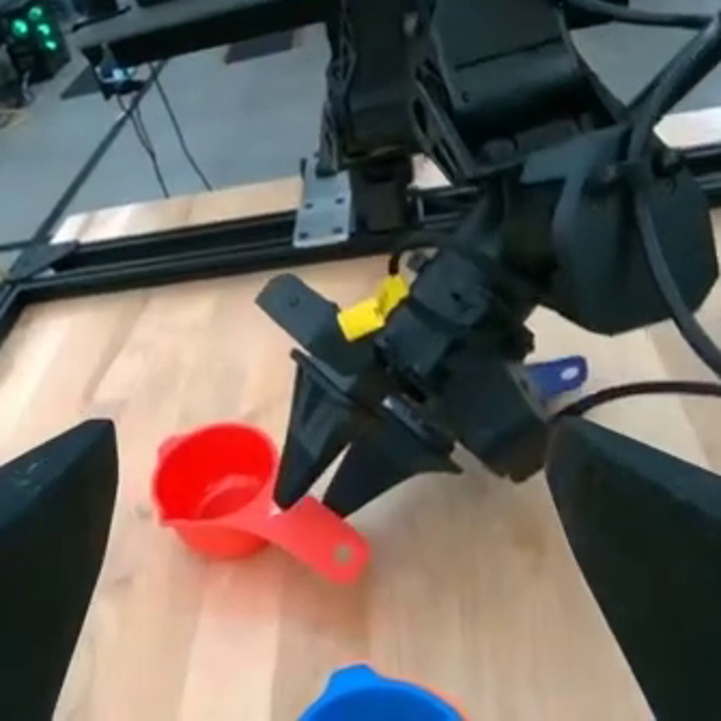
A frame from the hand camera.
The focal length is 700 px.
gripper lateral delta to the red measuring cup at <218, 461> = left: 46 millimetres
the red measuring cup at <218, 461> vert. offset from the gripper axis, wrist cam = down: 161 millimetres
the red measuring cup at <218, 461> axial distance ahead of gripper = 281 millimetres
